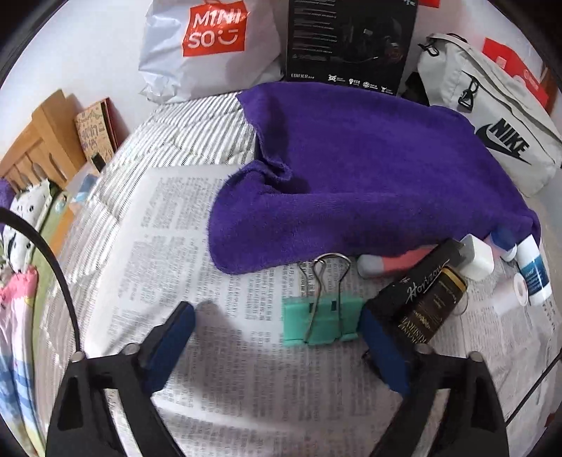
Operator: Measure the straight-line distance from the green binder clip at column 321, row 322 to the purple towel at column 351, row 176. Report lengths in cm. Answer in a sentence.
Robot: Taking depth into account, the green binder clip at column 321, row 322 and the purple towel at column 351, row 176 are 12 centimeters apart.
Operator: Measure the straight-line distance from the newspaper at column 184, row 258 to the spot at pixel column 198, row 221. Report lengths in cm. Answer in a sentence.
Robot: Taking depth into account, the newspaper at column 184, row 258 and the spot at pixel column 198, row 221 are 3 centimeters apart.
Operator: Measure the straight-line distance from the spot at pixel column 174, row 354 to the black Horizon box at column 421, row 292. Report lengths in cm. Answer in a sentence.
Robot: Taking depth into account, the spot at pixel column 174, row 354 and the black Horizon box at column 421, row 292 are 14 centimeters apart.
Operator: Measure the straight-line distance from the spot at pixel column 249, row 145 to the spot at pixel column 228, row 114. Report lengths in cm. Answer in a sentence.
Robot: Taking depth into account, the spot at pixel column 249, row 145 and the spot at pixel column 228, row 114 are 9 centimeters apart.
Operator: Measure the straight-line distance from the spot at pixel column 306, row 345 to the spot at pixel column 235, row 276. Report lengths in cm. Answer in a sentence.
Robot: Taking depth into account, the spot at pixel column 306, row 345 and the spot at pixel column 235, row 276 are 6 centimeters apart.
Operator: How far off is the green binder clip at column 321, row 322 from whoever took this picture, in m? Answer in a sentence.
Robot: In this image, the depth of the green binder clip at column 321, row 322 is roughly 0.10 meters.
